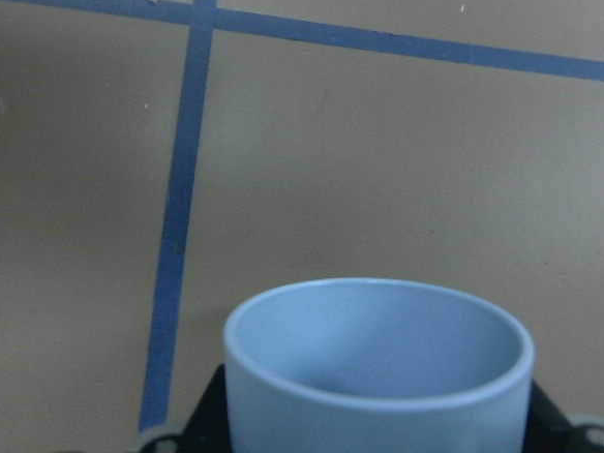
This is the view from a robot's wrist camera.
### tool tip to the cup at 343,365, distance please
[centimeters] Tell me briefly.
Measured from the fingertips, the cup at 343,365 is 0.9 cm away.

